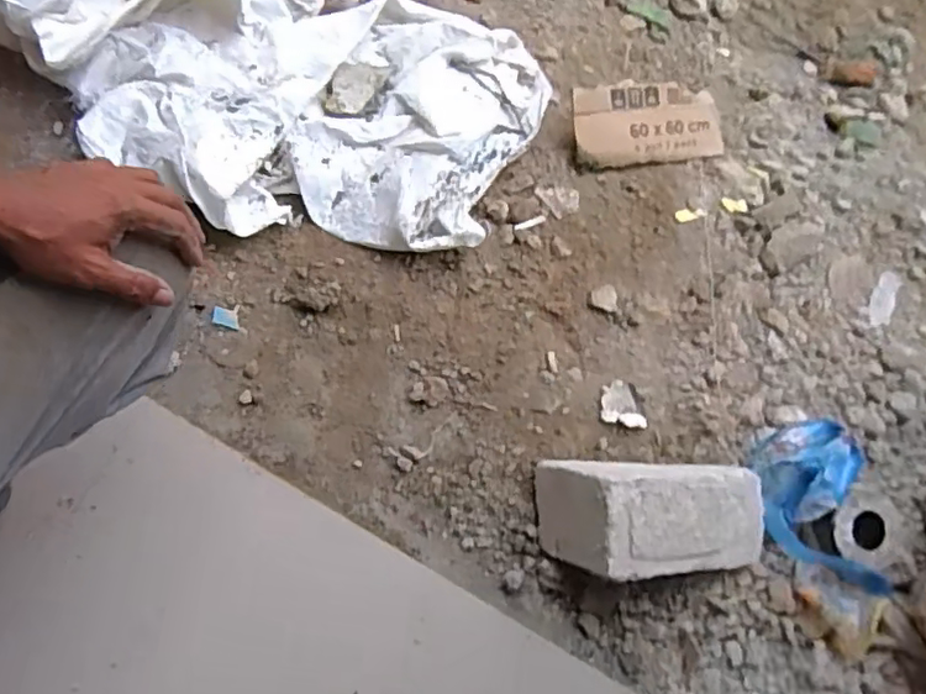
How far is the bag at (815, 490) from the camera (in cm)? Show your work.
Opposite edges: (826, 419), (868, 594)
Real size: about 19.3 cm
Size in pixels = sqrt((868 - 826)^2 + (594 - 419)^2) = 180 px
Focal length: about 710 px
Depth = focal length * real size / size in pixels = 710 * 19.3 / 180 = 76.1 cm
